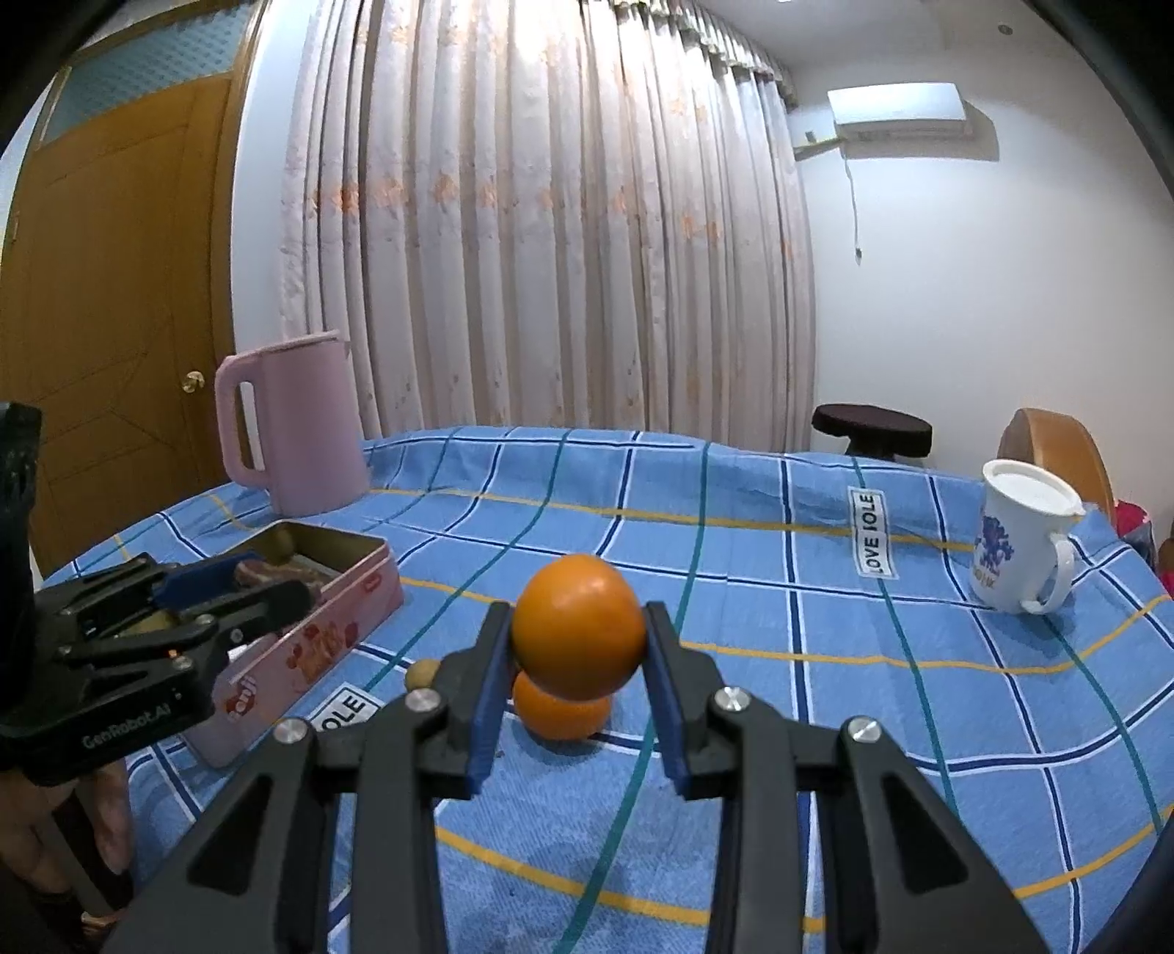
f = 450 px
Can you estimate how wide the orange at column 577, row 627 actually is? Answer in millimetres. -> 33 millimetres wide.
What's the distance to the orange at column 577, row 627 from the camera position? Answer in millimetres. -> Looks like 99 millimetres.
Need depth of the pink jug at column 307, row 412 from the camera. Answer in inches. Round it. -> Depth: 18 inches.
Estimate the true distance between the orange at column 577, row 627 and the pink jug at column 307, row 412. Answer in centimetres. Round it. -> Close to 49 centimetres.
